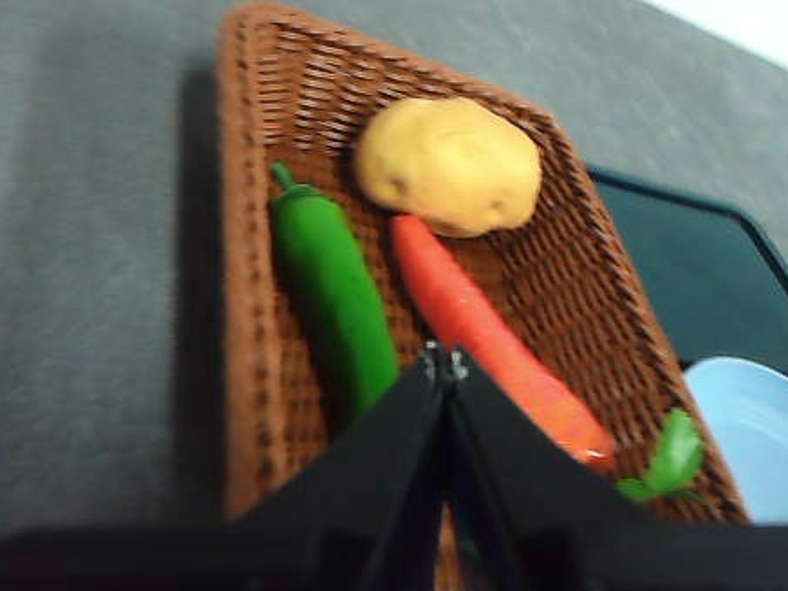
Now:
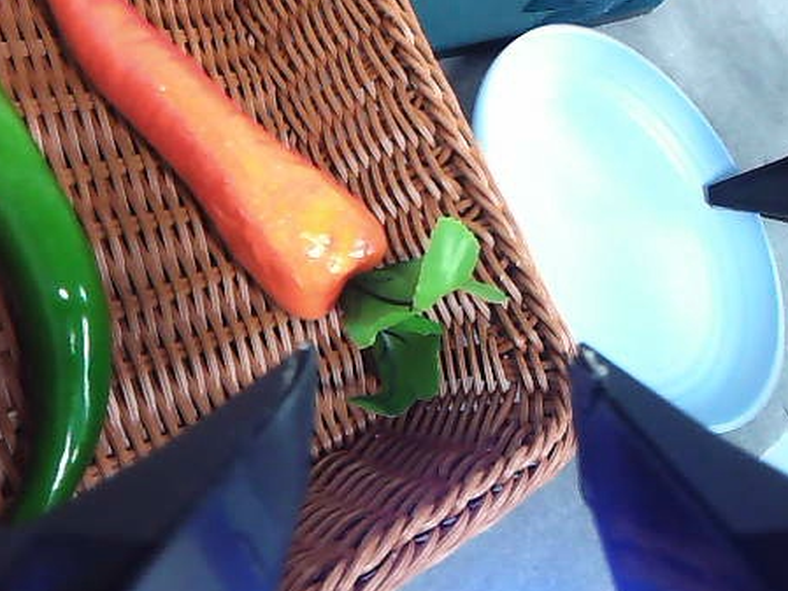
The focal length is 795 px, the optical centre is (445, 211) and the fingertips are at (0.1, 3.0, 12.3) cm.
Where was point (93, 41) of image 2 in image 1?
[421, 265]
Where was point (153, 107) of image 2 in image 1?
[453, 314]
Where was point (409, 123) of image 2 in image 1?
[637, 374]
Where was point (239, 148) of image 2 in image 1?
[511, 351]
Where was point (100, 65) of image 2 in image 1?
[422, 282]
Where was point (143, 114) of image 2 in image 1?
[443, 319]
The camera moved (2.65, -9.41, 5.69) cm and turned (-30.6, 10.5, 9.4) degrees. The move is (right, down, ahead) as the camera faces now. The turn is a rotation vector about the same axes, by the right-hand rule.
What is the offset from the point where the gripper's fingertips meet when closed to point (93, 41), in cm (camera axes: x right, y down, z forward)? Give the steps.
Same point in image 1: (421, 265)
Lens distortion: small
Corrected for the turn = (421, 265) rotated by (30.6, -10.5, -9.4) degrees = (230, -175)
Parallax in y = -175 - 41 = -216 px
Pixels from centre = -175 - 211 = -386 px
Depth = (focal length * move down - pixels from centre * move ahead) / parallax = (795 * (-9.41) - (-386) * 5.69) / (-216) = (-7480.95 - (-2196.34)) / (-216) = -5284.61 / (-216) = 24.5 cm
Right of the camera = (x - centre x) * depth / focal length = (93 - 445) * 24.5 / 795 = -10.8 cm
Down from the camera = (y - centre y) * depth / focal length = (41 - 211) * 24.5 / 795 = -5.2 cm
From the fingertips = (right, down, depth) - fingertips = (-10.8, -5.2, 24.5) - (0.1, 3.0, 12.3) = (-10.9, -8.2, 12.2) cm
Would closing now pinch that exact spot? no
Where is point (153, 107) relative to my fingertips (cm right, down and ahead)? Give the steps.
Same point in image 1: (453, 314)
Lens distortion: small
Corrected for the turn = (453, 314) rotated by (30.6, -10.5, -9.4) degrees = (278, -121)
Parallax in y = -121 - 107 = -228 px
Pixels from centre = -121 - 211 = -332 px
Depth = (focal length * move down - pixels from centre * move ahead) / parallax = (795 * (-9.41) - (-332) * 5.69) / (-228) = (-7480.95 - (-1889.08)) / (-228) = -5591.87 / (-228) = 24.5 cm
Right of the camera = (x - centre x) * depth / focal length = (153 - 445) * 24.5 / 795 = -9.0 cm
Down from the camera = (y - centre y) * depth / focal length = (107 - 211) * 24.5 / 795 = -3.2 cm
From the fingertips = (right, down, depth) - fingertips = (-9.0, -3.2, 24.5) - (0.1, 3.0, 12.3) = (-9.1, -6.2, 12.2) cm
Would closing now pinch that exact spot? no
